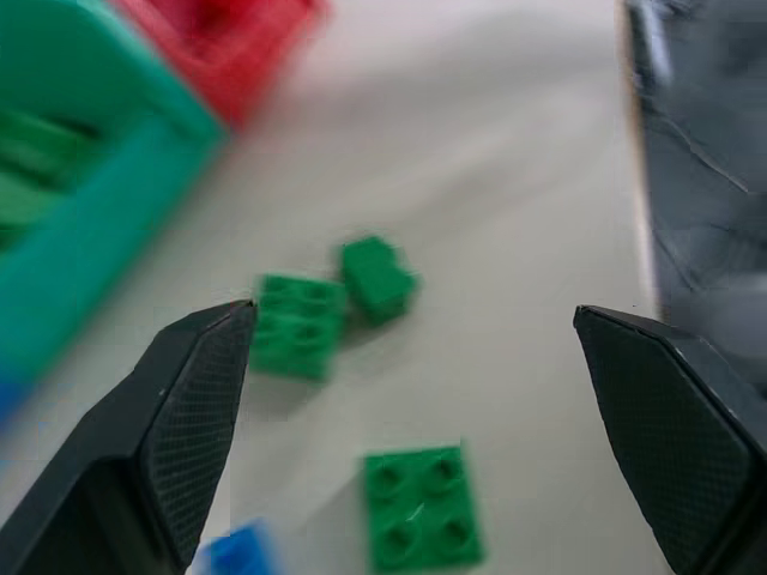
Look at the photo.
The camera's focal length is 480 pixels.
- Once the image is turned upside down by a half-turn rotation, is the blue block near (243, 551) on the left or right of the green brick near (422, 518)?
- right
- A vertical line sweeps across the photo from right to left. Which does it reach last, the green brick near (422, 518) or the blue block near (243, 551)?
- the blue block
